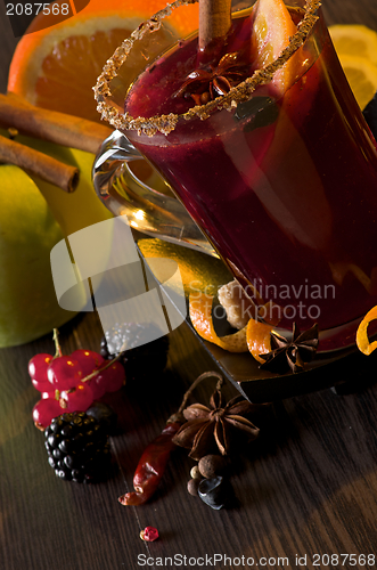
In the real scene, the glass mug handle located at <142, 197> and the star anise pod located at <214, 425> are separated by 8 cm, point to point.
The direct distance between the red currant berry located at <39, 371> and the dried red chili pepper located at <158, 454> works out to 6 cm.
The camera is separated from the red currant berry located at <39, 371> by 31 cm.
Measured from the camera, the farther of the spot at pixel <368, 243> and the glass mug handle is the glass mug handle.
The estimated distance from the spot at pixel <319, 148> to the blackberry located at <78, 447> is 12 cm.
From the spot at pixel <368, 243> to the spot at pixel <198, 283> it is 7 cm.
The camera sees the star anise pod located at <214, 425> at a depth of 28 cm.
